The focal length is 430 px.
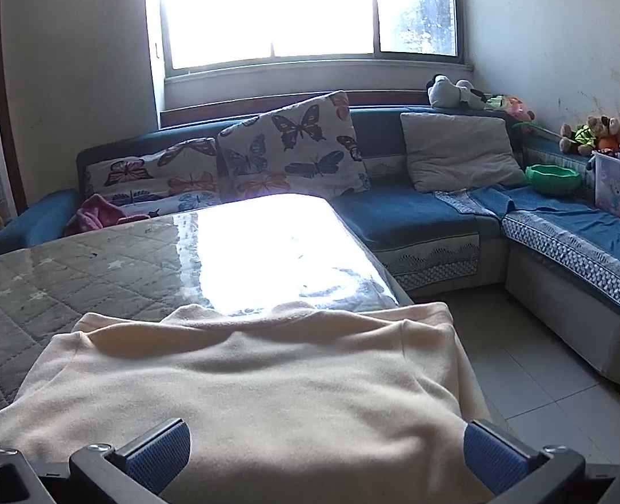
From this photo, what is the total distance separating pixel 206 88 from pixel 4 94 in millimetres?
1207

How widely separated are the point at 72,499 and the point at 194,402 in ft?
0.424

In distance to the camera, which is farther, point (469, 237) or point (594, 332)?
point (469, 237)

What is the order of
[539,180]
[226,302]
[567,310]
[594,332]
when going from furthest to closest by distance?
[539,180], [567,310], [594,332], [226,302]

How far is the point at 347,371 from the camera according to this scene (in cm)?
21.7

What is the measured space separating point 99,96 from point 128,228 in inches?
61.73

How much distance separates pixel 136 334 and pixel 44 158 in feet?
6.586

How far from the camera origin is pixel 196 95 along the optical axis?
95.17 inches

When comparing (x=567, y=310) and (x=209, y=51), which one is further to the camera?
(x=209, y=51)

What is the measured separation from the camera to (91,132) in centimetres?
180.1

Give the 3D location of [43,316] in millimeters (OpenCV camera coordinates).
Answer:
(-260, 52, 350)

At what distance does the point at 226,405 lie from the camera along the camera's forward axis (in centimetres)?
19.5

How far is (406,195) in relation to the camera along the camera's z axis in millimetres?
1793

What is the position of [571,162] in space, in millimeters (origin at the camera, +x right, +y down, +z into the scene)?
(1205, -467, 1686)

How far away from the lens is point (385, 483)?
14.4cm

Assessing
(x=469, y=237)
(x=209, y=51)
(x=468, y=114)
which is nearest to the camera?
(x=469, y=237)

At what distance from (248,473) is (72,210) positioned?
5.789 ft

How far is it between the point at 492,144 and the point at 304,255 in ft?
6.107

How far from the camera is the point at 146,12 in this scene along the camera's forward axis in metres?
1.672

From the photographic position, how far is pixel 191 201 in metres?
1.660

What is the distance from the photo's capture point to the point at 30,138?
1.720 metres

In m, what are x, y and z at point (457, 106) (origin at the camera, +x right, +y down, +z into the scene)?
(0.766, -0.802, 2.077)

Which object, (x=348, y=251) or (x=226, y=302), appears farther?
(x=348, y=251)
